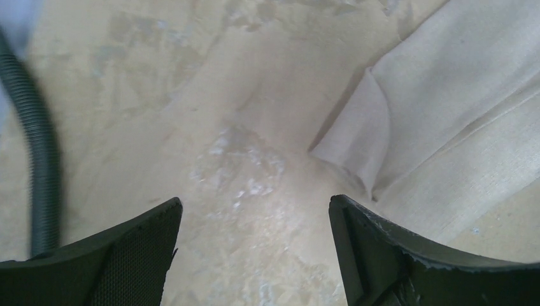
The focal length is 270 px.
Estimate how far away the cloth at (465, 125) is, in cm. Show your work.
Physical span ≈ 16.7 cm
Endpoints: (399, 45), (519, 190)
Span in the image = √((519 - 399)² + (190 - 45)²) = 188 px
Distance from the camera = focal length · physical span / span in the image = 270 · 16.7 / 188 = 24.0 cm
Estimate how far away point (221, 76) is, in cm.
26.0
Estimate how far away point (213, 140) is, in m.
0.268
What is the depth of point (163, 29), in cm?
26.1
